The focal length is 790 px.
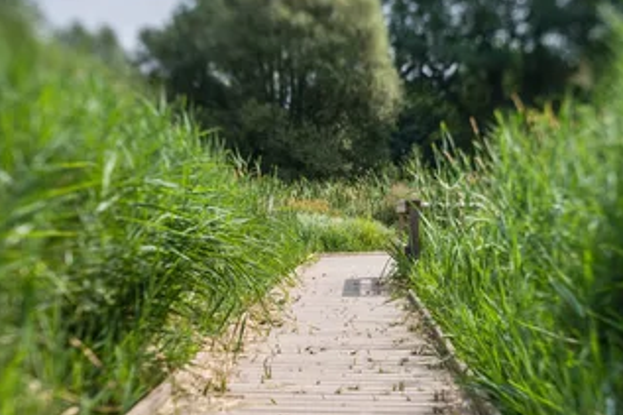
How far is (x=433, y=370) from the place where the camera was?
4.74m

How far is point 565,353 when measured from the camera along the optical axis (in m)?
2.90

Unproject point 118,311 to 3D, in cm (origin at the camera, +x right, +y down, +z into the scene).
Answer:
(-83, 45, 341)

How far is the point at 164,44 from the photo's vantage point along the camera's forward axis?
2393cm

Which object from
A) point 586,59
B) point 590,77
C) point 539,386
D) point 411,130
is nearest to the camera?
point 539,386

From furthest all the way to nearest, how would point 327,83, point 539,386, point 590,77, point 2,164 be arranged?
point 327,83 → point 590,77 → point 539,386 → point 2,164

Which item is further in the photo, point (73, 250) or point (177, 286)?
point (177, 286)

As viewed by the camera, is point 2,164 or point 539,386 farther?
point 539,386

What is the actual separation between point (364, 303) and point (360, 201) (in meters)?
8.61

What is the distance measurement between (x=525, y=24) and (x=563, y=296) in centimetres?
2948

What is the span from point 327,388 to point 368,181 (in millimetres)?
12543

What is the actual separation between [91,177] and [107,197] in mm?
200

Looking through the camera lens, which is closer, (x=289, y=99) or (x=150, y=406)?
(x=150, y=406)

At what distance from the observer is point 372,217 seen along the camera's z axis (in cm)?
1588

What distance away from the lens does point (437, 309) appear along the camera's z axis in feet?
19.4

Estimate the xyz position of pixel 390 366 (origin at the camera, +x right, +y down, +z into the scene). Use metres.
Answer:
(0.49, 0.99, 4.92)

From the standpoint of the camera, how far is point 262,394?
420 cm

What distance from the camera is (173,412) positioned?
3.56 meters

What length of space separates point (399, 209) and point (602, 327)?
667 cm

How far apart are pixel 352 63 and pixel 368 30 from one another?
1113 millimetres

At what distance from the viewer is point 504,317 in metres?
3.74

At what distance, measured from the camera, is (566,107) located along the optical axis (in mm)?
3565

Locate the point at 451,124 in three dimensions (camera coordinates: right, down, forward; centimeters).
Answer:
(533, -315, 3046)
